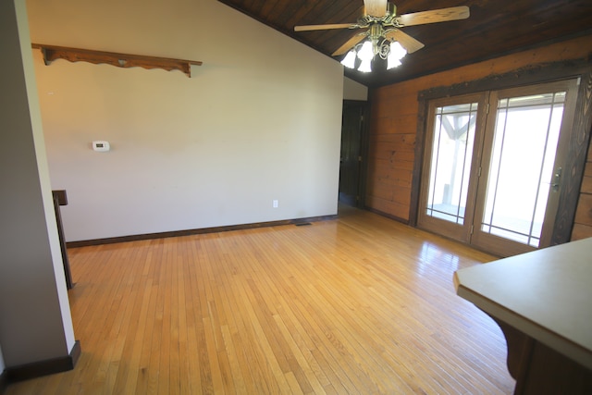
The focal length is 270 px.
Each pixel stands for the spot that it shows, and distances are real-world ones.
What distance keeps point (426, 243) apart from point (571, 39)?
8.62 ft

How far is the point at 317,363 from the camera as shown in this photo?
1.73m

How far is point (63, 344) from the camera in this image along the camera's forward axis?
1.64 metres

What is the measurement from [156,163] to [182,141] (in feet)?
1.50

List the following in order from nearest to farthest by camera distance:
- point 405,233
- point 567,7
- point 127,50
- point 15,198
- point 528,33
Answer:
point 15,198, point 567,7, point 528,33, point 127,50, point 405,233

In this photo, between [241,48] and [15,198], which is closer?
[15,198]

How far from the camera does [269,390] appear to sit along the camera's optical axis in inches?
60.2

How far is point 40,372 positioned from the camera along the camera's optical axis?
5.24 feet

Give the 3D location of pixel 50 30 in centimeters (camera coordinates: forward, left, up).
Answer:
(315, 285, 193)

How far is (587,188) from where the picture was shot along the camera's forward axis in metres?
2.55

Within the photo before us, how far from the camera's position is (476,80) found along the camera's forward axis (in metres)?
3.44

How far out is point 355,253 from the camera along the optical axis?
348 centimetres

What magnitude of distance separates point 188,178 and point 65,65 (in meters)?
1.88

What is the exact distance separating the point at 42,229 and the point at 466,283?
80.8 inches

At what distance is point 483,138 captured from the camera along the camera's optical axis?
3.47 meters

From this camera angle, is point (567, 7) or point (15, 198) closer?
point (15, 198)

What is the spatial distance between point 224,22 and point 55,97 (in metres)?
2.32

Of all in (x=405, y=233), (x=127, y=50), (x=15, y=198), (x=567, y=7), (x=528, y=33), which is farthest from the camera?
(x=405, y=233)

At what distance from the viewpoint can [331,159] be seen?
4.85 metres

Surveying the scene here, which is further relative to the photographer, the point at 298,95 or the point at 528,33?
the point at 298,95

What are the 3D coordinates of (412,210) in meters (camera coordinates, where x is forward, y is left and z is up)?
(4.57, -1.96, -0.22)

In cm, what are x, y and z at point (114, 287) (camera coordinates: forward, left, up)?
(261, 175, -86)

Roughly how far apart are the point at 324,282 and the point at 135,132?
309 cm
